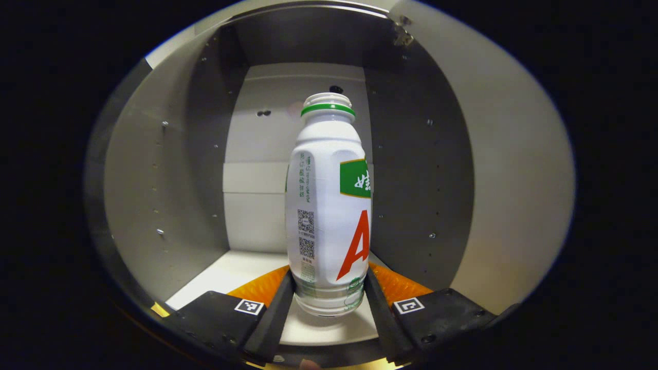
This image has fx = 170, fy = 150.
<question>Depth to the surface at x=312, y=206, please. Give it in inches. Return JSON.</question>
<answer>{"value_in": 3.6}</answer>
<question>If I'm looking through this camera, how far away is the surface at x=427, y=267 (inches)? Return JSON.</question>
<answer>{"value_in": 6.6}</answer>
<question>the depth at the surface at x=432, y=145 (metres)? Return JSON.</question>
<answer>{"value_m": 0.179}</answer>
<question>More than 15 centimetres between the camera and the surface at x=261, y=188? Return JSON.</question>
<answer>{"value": true}</answer>
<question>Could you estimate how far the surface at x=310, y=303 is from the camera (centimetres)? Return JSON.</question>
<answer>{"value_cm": 10.0}</answer>
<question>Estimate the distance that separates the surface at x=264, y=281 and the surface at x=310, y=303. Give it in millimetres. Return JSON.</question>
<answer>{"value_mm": 42}</answer>
